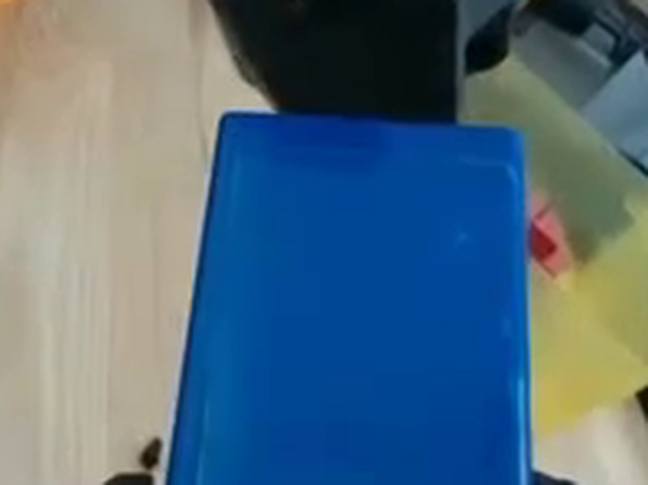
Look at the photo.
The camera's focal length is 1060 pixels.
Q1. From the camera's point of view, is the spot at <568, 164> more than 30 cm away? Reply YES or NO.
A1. YES

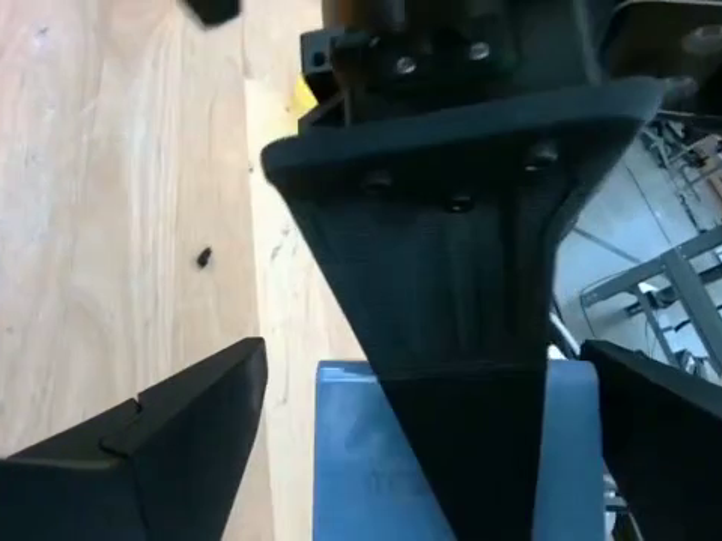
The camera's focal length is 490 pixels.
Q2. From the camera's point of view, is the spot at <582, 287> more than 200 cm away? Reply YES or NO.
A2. YES

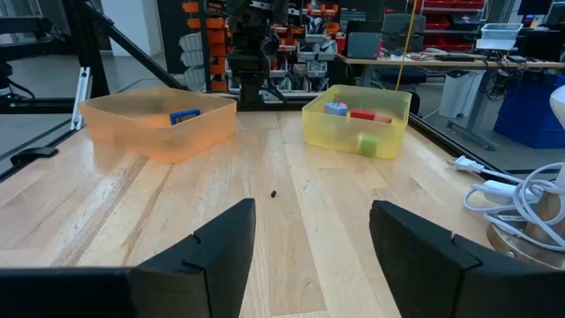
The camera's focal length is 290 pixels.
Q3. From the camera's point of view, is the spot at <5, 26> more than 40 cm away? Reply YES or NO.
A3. YES

